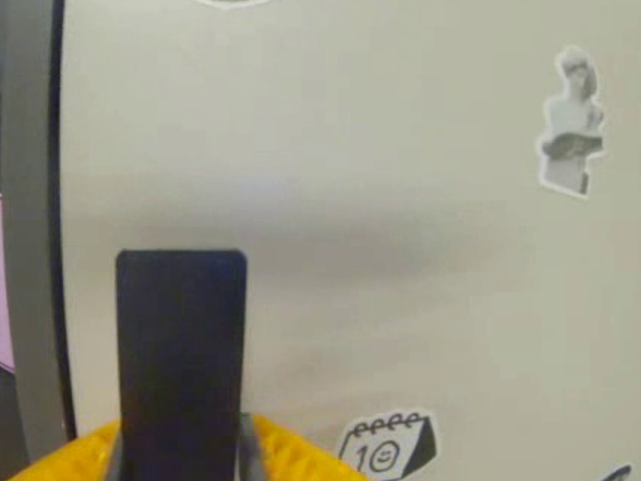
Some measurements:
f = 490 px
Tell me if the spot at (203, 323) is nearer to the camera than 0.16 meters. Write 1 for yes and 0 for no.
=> 1
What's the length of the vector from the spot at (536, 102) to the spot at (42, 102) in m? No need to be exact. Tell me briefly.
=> Close to 0.16 meters.
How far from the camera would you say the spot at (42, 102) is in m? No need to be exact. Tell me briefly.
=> About 0.12 meters.
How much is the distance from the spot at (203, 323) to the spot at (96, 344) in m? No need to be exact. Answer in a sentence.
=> It's about 0.05 meters.
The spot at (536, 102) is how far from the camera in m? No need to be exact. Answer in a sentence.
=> The depth is 0.16 meters.
